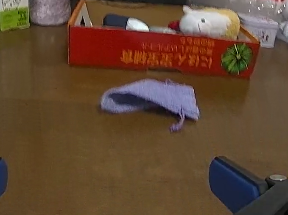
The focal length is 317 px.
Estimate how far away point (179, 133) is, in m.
0.370
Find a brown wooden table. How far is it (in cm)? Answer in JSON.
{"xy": [26, 96], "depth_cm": 42.9}
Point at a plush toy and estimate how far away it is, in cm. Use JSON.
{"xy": [210, 21], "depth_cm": 50.0}
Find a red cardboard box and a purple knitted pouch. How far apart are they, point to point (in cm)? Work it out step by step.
Red cardboard box: pixel (164, 54), depth ~ 51.3 cm
Purple knitted pouch: pixel (150, 100), depth ~ 41.6 cm
Difference across the image ~ 7.9 cm
Depth difference = 51.3 - 41.6 = 9.7 cm
Total distance = sqrt(difference across the image**2 + depth difference**2) = sqrt(7.9**2 + 9.7**2) = 12.5 cm
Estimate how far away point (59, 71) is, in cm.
50.8
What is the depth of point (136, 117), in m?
0.397
